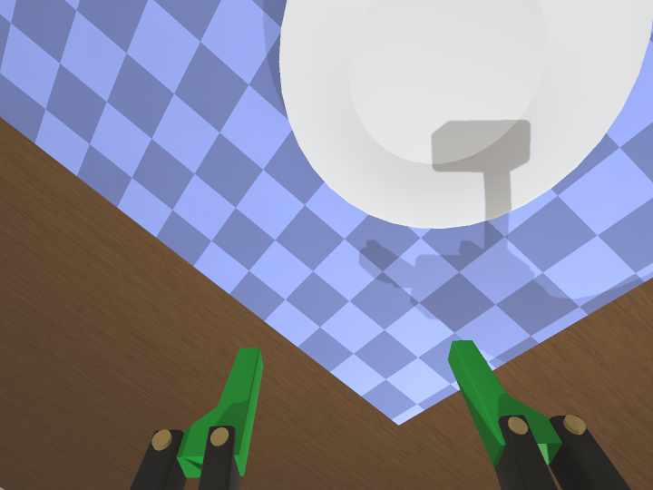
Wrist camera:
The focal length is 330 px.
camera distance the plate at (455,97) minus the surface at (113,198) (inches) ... -3.8
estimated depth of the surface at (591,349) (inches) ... 51.6
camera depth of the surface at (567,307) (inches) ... 11.7
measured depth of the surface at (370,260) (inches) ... 12.4
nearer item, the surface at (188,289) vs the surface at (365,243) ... surface at (365,243)
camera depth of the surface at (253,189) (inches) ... 12.0
